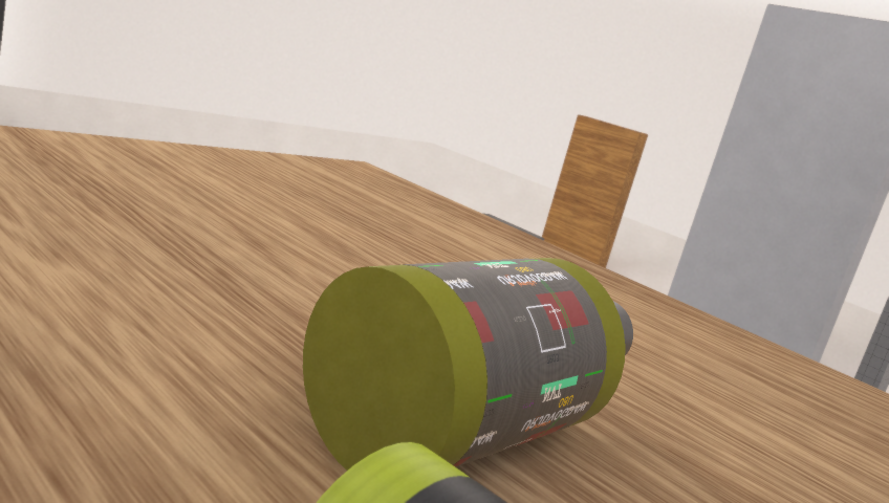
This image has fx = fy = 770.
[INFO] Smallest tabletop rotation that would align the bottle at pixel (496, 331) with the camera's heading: 39 deg
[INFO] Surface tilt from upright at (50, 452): 90 deg
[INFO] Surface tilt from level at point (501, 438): 70 deg
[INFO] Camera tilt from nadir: 76 deg
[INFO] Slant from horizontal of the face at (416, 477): 8 deg
